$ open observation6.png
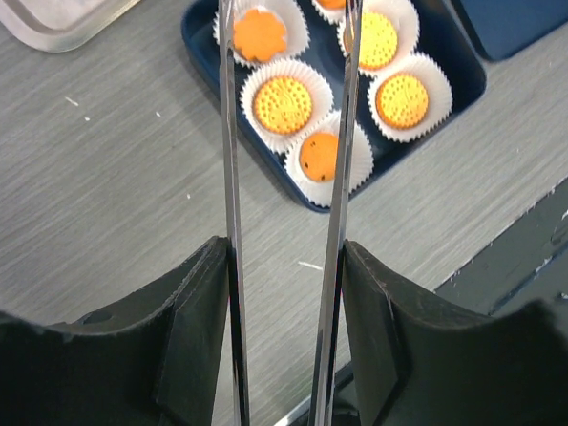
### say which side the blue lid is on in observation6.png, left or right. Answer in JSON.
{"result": "right"}

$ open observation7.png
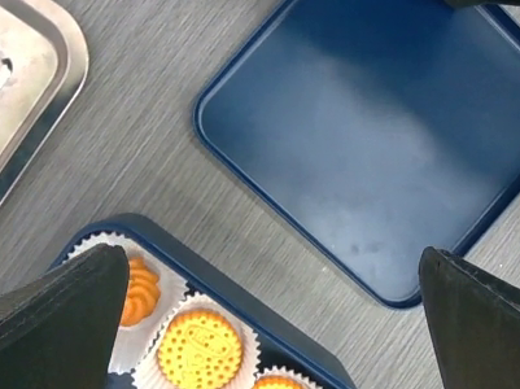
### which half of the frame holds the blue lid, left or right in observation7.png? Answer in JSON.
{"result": "right"}

